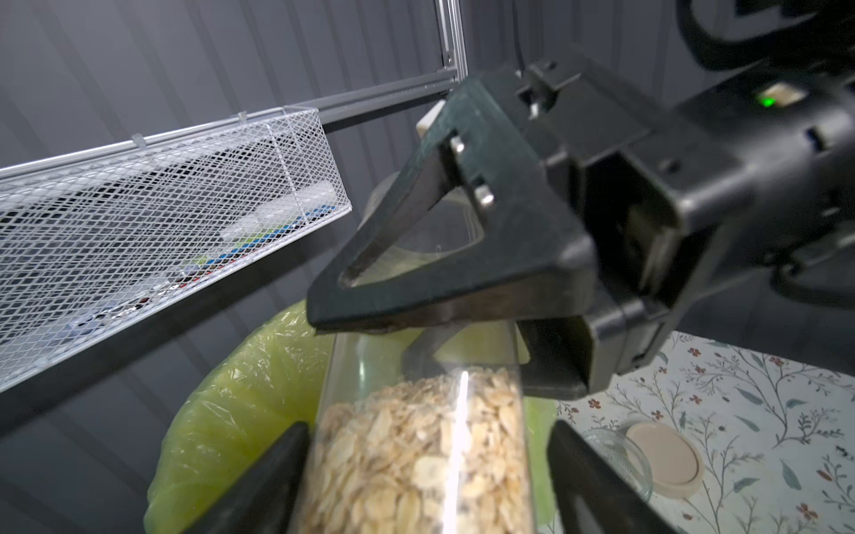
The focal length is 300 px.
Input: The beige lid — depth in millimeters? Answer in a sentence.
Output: The beige lid sits 369 millimetres from the camera.
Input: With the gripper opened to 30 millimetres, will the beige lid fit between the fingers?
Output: Nope.
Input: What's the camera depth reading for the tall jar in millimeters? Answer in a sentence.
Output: The depth of the tall jar is 70 millimetres.
